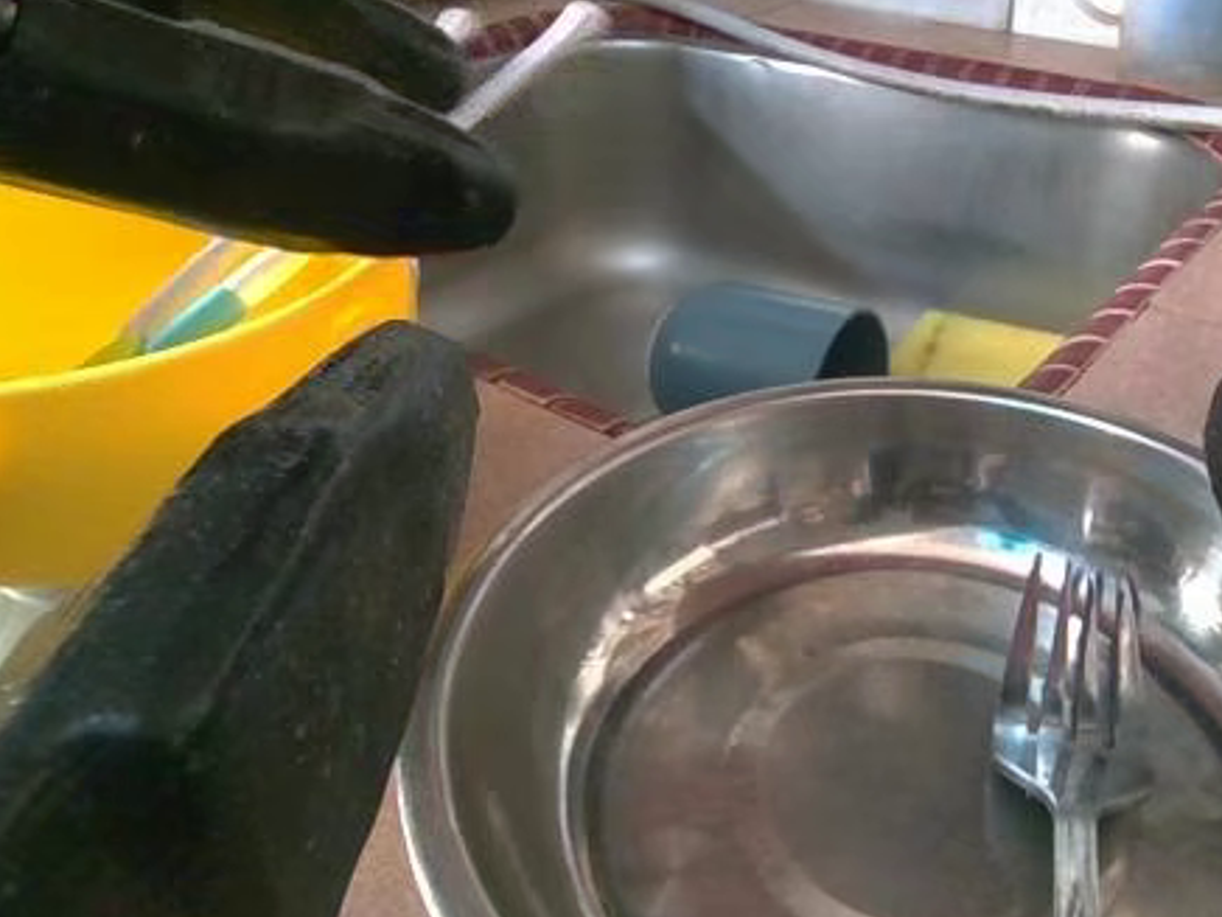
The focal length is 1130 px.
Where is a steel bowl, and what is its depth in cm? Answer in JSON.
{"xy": [704, 789], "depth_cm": 17.3}
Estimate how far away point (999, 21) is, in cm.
60.1
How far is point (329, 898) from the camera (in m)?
0.071
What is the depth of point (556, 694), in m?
0.174
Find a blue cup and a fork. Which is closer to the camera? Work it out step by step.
Blue cup: at (730, 340), depth ≈ 49.2 cm
Fork: at (1058, 708), depth ≈ 18.1 cm
Compare the depths: 18.1 < 49.2
Closer: fork
